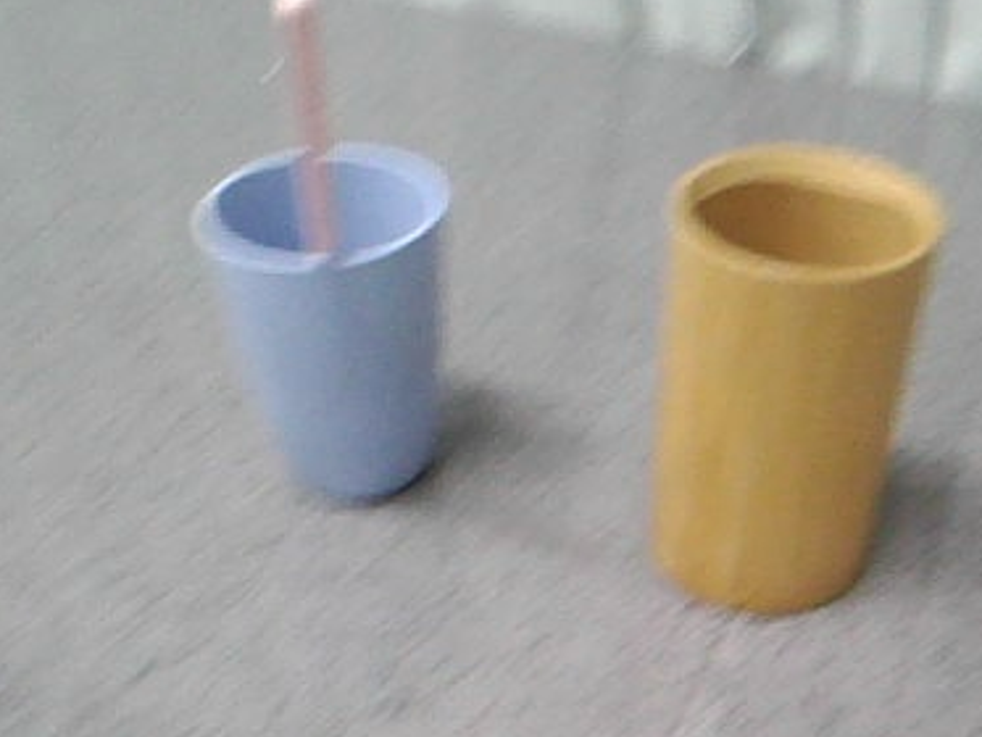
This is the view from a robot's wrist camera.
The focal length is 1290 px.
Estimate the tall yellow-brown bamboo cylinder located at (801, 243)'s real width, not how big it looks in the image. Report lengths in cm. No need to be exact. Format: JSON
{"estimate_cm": 7}
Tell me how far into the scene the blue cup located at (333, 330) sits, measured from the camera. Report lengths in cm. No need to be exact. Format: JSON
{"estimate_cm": 42}
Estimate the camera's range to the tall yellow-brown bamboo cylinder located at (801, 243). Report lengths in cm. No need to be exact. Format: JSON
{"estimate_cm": 43}
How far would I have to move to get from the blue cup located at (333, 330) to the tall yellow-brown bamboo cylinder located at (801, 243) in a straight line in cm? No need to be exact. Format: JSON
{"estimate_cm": 16}
